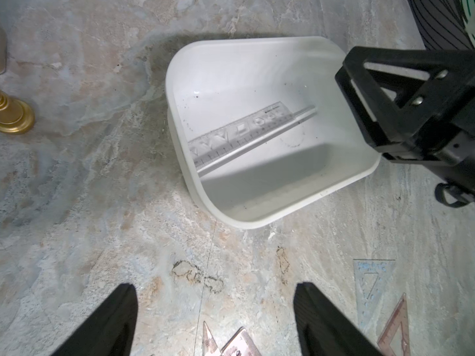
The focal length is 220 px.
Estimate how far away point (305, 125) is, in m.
0.311
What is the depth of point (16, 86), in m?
0.195
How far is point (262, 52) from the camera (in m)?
0.243
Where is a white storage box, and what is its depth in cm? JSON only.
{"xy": [227, 78], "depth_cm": 26.2}
